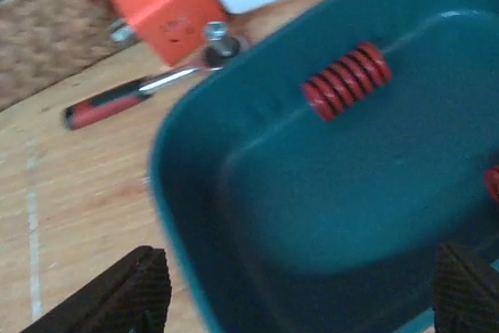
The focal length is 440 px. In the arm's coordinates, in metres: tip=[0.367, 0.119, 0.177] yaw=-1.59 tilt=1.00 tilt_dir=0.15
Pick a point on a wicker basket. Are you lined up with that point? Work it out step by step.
Wicker basket: at (35, 38)
Where the gripper would land if it went straight down: (381, 319)
Error right in the picture ≈ -0.227 m
Error up in the picture ≈ 0.184 m
Picture right, in the arm's axes = (cos(yaw), sin(yaw)) = (cos(-1.59), sin(-1.59)) = (-0.019, -1.000)
Picture up, in the arm's axes = (-sin(yaw), cos(yaw)) = (1.000, -0.019)
Move = error right * picture right + error up * picture up = -0.227 * (-0.019, -1.000) + 0.184 * (1.000, -0.019) = (0.188, 0.224) m
New position = tip + move = (0.367, 0.119) + (0.188, 0.224) = (0.555, 0.343) m
Distance to move = sqrt(0.188^2 + 0.224^2) = 0.292 m
Lined up (within 0.02 m)? 0.292 >= 0.02, so no
